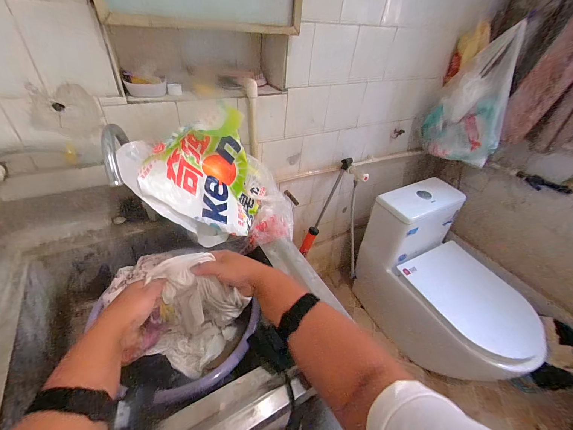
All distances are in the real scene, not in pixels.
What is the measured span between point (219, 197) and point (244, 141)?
215 millimetres

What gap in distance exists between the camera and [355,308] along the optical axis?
1363 millimetres

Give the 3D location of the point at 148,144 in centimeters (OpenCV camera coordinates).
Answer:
(-28.8, -14.7, 54.0)

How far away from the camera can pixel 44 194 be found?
1.853 feet

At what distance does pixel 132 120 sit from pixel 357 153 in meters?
0.760

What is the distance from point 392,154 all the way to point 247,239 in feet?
2.550

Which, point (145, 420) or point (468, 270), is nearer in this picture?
point (145, 420)

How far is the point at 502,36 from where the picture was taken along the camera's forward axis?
0.749 m

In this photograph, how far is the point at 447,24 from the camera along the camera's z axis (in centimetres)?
82.4

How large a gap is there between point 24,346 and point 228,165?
0.507 m

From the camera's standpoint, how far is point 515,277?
1.281 meters

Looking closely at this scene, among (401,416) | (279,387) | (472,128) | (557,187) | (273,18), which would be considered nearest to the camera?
(401,416)

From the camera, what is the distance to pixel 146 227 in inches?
25.61

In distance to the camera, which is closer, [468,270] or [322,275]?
[468,270]

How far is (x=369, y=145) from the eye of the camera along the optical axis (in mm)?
1009

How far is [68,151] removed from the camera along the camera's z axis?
55.1cm

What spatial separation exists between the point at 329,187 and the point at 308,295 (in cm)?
71.0

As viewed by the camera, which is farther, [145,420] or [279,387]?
[279,387]

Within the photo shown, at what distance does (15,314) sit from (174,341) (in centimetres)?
26.2

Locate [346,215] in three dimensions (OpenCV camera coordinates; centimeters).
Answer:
(28.6, 0.3, 121.9)

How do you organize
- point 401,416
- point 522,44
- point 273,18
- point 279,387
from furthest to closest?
point 522,44 → point 273,18 → point 279,387 → point 401,416

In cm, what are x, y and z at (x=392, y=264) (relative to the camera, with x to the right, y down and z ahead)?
(42.6, 20.1, 104.0)

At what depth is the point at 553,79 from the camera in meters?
0.736
